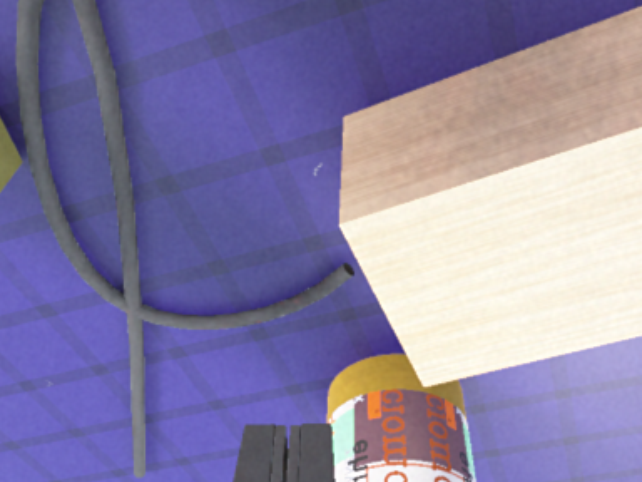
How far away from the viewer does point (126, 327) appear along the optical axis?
0.211 m

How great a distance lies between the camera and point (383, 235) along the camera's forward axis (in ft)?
0.414

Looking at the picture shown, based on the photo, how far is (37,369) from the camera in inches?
8.91

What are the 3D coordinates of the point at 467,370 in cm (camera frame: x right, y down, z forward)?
(3.5, 3.1, 15.0)

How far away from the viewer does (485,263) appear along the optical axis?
0.424 feet

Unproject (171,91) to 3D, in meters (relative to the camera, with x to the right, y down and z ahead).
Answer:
(-0.036, -0.036, 0.158)

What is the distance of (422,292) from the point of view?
0.443 feet

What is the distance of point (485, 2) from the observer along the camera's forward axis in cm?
14.1

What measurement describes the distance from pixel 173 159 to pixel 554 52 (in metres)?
0.096

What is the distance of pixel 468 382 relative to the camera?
0.220 m

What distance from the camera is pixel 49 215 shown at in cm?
17.7
